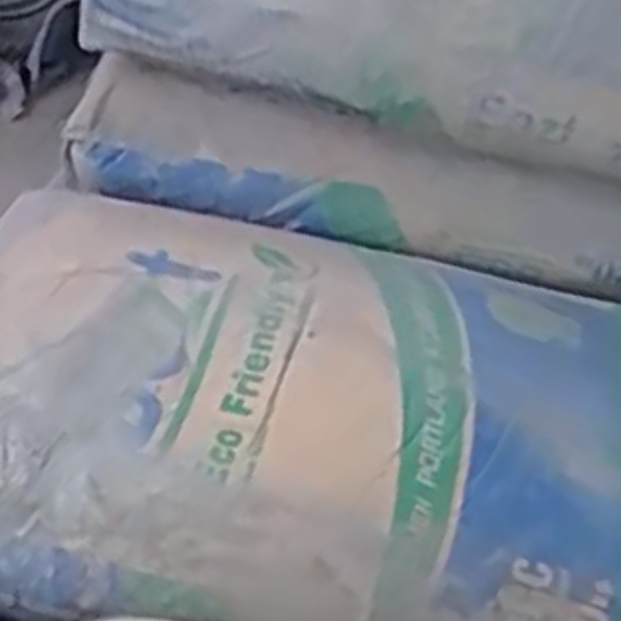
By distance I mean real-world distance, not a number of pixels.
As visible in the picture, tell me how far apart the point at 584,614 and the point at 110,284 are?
428 millimetres

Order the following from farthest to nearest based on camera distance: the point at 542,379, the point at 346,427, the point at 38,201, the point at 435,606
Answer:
the point at 38,201 → the point at 542,379 → the point at 346,427 → the point at 435,606

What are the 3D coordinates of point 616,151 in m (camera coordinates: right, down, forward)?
(0.246, -0.129, 0.932)

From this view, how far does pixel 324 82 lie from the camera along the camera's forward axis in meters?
0.964

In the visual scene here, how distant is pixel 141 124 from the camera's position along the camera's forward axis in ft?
3.477

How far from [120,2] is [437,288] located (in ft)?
1.219

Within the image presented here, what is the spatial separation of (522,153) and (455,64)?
0.113 meters

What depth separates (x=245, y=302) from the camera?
0.877 meters

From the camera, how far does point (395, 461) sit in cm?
76.8

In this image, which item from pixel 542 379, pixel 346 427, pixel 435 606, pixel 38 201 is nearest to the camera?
pixel 435 606

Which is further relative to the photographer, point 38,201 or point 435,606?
point 38,201

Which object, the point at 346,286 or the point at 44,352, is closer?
the point at 44,352

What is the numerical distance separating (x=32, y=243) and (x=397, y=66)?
33.8 centimetres

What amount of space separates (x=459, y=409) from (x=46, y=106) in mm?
704

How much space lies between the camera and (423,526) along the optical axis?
28.68 inches

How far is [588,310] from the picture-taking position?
0.971 m

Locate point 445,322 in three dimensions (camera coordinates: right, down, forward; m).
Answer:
(0.105, 0.009, 0.896)

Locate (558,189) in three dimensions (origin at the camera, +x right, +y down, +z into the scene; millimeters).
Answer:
(214, -105, 994)

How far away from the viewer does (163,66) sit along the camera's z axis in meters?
1.023

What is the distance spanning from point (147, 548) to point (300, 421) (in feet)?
0.470

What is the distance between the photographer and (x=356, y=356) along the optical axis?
2.763 ft

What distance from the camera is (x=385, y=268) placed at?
968mm
